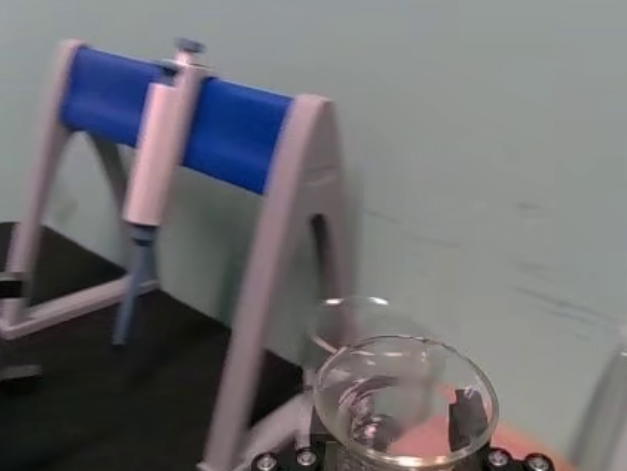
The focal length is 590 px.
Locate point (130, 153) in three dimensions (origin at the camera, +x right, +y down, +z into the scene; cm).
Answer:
(-18.8, -8.5, 62.5)

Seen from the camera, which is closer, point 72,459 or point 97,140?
point 72,459

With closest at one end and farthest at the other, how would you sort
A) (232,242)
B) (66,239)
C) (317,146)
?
(317,146)
(232,242)
(66,239)

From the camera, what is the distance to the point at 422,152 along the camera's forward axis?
44.0cm

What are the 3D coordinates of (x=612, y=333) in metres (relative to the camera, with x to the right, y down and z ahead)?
(0.202, 0.066, 0.376)

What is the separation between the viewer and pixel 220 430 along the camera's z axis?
0.422 metres

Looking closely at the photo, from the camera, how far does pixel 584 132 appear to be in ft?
1.178

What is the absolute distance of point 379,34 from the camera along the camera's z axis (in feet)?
1.447

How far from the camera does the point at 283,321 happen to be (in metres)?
0.583

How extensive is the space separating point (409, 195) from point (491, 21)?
14.2 centimetres

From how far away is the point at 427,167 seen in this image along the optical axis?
0.441 meters

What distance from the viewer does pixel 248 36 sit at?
0.528m

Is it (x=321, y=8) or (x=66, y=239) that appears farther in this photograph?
(x=66, y=239)

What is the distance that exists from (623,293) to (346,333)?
0.207 meters

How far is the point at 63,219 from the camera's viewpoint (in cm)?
81.2

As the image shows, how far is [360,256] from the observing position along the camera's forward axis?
19.80 inches

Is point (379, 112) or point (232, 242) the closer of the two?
point (379, 112)

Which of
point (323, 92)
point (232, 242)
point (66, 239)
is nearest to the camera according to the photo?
point (323, 92)

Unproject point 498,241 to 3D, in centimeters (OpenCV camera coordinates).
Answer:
(13.5, 0.4, 41.6)

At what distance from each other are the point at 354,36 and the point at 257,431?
12.57 inches

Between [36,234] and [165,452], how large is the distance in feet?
0.808

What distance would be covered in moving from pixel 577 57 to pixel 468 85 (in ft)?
0.252

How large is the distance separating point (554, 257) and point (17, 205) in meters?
0.789
